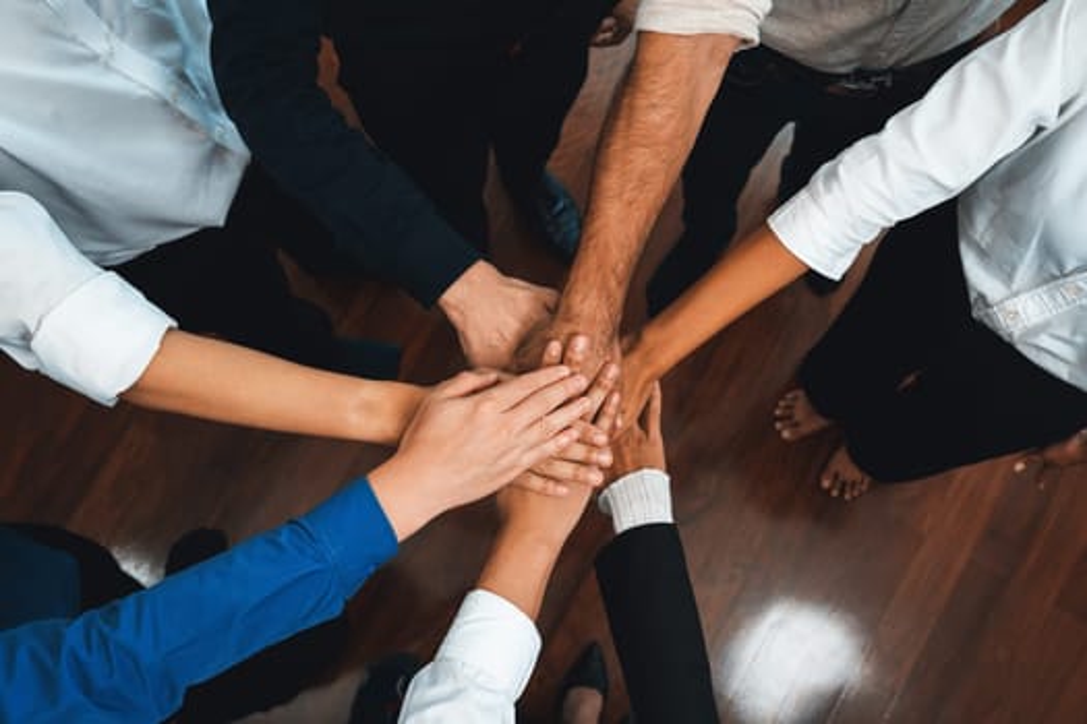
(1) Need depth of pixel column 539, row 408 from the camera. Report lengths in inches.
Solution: 44.7 inches.
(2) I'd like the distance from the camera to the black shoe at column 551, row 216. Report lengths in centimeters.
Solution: 174.4 centimeters.
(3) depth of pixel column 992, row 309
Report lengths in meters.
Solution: 1.114 meters.
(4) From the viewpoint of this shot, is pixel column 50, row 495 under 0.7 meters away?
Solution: No.
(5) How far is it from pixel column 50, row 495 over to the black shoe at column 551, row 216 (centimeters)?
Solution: 89.7 centimeters.
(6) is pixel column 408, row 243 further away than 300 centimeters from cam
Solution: No.
